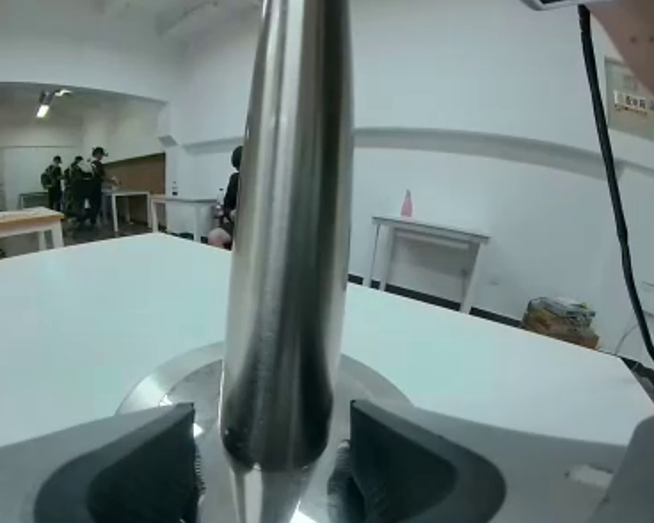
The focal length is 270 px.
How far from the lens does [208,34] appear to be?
9.215 ft

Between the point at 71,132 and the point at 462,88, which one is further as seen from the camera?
the point at 71,132

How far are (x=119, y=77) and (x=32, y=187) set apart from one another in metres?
3.557

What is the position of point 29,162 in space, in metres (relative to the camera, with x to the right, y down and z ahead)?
(-5.867, -2.177, 3.197)

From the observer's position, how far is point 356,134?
98.07 inches

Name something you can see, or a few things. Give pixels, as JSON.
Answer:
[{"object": "lamp", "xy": [292, 146]}]

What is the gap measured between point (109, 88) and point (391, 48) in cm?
335.8

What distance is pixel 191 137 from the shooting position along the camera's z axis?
3.322 meters

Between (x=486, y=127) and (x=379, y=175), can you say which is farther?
(x=379, y=175)

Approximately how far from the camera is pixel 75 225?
3.638m

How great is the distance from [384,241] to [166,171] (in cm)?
355.4

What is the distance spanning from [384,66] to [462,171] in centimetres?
114.6

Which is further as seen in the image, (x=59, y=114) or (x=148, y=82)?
(x=59, y=114)

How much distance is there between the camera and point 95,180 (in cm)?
332.2

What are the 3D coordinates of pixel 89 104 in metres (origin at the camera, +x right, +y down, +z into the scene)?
(-4.888, -3.568, 3.884)

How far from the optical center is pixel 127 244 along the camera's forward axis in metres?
0.468

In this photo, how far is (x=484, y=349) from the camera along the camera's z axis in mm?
253

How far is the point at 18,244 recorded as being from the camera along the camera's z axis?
2.521 metres
